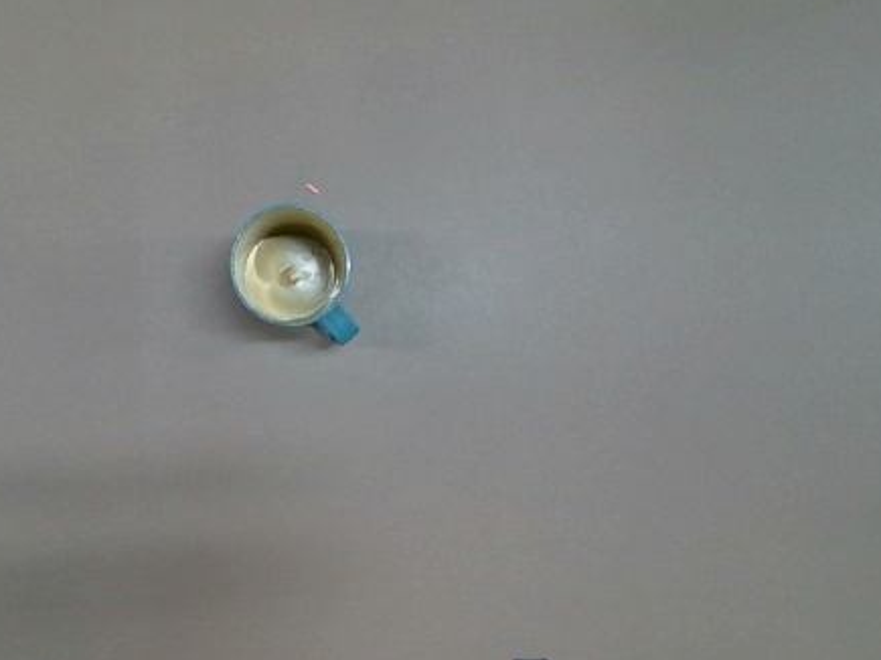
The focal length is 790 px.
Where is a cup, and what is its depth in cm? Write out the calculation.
Location: (290, 258)
Opposite edges: (283, 204), (297, 327)
Apparent size = √((297 − 283)² + (327 − 204)²) = 124 px
Actual size ≈ 9.1 cm
Distance from the camera = focal length × actual size / apparent size = 790 × 9.1 / 124 = 58.0 cm
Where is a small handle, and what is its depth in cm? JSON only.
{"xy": [335, 326], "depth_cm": 61.2}
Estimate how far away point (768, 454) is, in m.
0.651
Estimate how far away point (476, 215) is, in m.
0.632
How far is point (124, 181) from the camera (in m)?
0.620
